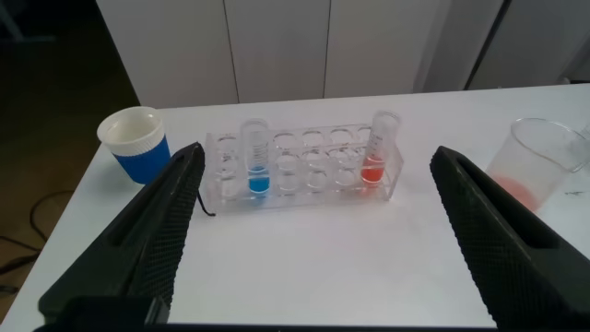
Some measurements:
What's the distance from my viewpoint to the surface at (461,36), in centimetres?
113.5 cm.
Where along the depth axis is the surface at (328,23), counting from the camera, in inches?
45.9 in.
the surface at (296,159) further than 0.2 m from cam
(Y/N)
Y.
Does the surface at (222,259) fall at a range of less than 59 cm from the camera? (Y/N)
Y.
